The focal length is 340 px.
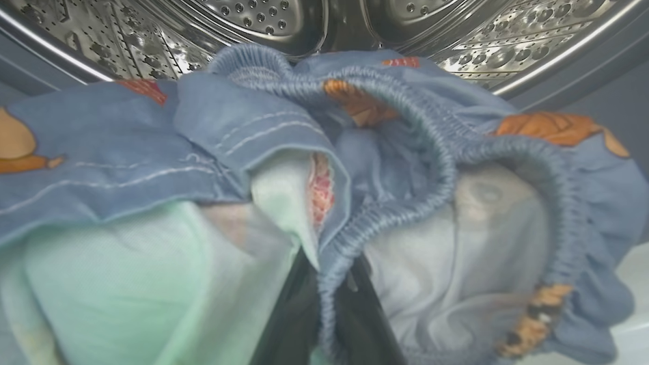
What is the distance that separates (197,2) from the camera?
375 mm

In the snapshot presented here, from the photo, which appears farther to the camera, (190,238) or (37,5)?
(37,5)

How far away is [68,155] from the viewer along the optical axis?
0.297 feet

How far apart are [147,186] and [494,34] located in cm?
38.8

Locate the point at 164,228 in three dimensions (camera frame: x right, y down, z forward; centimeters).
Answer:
(-3.9, 1.1, 8.3)

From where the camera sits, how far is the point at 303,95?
0.336ft

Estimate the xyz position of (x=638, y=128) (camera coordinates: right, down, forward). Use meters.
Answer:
(0.088, -0.015, 0.091)

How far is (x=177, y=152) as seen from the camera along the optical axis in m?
0.09

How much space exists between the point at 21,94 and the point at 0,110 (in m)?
0.03

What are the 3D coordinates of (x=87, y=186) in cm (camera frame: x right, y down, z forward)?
(-5.8, 0.1, 8.3)

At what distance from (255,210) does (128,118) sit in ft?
0.18

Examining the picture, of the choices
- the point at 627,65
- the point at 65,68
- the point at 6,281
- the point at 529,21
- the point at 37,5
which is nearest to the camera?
the point at 6,281

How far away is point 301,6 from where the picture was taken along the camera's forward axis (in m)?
0.39

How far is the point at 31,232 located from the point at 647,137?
0.16 meters

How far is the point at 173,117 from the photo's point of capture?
10.7 cm

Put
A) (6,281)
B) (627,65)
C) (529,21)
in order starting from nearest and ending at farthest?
(6,281), (627,65), (529,21)

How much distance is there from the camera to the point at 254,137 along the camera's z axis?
0.295 ft

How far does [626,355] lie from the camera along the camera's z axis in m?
0.12

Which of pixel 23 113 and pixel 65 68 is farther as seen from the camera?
pixel 65 68

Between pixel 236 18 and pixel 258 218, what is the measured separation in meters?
0.37

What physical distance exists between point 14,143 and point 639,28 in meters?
0.19

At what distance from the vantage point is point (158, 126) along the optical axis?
10.6cm

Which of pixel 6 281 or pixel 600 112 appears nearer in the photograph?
pixel 6 281
